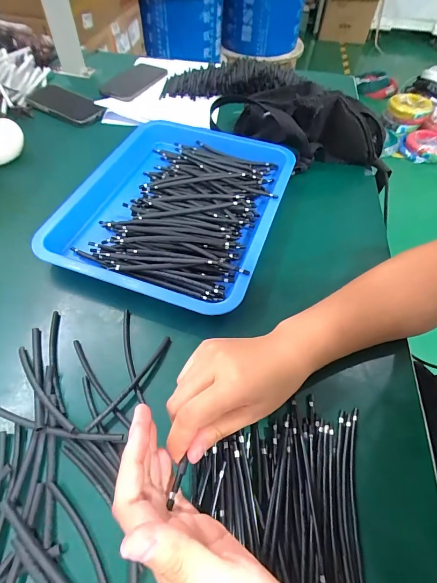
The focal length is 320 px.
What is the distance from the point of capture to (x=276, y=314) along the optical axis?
0.394m

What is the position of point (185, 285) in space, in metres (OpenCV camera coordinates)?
(-0.037, -0.006, 0.362)

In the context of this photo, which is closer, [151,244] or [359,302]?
[359,302]

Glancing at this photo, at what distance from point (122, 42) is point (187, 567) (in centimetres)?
185.4

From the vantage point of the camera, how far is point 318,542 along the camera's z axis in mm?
238

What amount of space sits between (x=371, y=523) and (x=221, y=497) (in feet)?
0.404

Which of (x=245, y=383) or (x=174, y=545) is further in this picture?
(x=245, y=383)

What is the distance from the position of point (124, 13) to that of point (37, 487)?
205.8 centimetres

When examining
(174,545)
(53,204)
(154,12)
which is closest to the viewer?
(174,545)

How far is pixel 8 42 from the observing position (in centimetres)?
71.0

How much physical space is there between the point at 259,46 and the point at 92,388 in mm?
2545

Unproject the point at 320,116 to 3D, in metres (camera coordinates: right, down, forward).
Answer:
(0.165, -0.283, 0.515)

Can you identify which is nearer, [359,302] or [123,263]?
[359,302]

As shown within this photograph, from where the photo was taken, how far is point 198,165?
0.487 m

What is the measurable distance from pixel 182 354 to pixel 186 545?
0.640 ft

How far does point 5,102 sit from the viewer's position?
56.0 centimetres

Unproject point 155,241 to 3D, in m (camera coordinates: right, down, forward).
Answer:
(-0.074, -0.059, 0.375)

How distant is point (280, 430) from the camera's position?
292 millimetres

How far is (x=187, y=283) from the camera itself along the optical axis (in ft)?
1.184

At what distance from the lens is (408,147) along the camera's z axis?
1820mm

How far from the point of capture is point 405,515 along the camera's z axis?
256mm

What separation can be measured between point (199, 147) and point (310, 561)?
0.536 m

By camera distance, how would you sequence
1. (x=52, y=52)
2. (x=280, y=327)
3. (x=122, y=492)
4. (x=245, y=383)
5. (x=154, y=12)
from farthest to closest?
(x=154, y=12) > (x=52, y=52) > (x=280, y=327) > (x=245, y=383) > (x=122, y=492)
